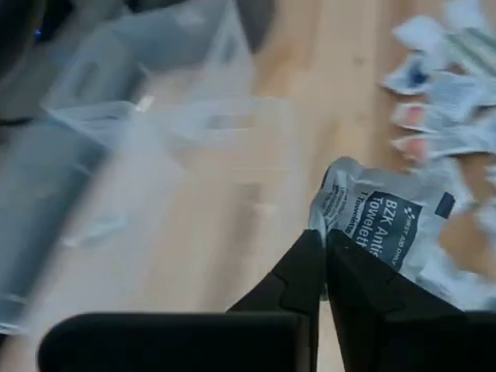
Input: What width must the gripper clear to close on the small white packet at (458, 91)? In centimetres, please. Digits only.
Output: 4.4
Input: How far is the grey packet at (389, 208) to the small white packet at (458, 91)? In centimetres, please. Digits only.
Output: 22.5
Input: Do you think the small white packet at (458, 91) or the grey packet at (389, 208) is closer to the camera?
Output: grey packet
